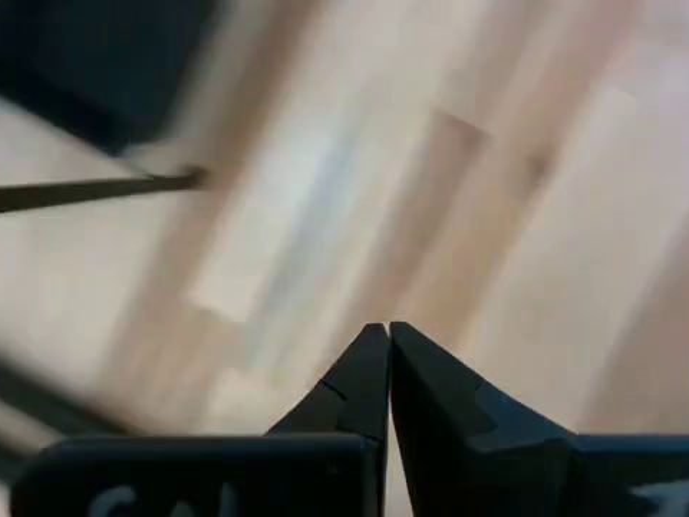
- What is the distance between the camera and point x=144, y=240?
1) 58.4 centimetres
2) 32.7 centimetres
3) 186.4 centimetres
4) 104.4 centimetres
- 2
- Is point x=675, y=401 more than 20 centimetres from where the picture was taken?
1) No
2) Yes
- 2
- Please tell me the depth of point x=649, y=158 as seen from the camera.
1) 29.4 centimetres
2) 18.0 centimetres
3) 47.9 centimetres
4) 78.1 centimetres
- 1
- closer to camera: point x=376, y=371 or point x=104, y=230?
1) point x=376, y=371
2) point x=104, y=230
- 1
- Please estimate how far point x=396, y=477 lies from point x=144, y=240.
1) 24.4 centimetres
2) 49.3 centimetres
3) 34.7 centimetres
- 1
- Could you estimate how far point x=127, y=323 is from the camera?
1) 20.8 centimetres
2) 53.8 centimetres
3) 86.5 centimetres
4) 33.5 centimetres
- 4
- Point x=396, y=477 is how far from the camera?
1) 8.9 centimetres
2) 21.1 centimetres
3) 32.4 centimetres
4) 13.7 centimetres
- 3
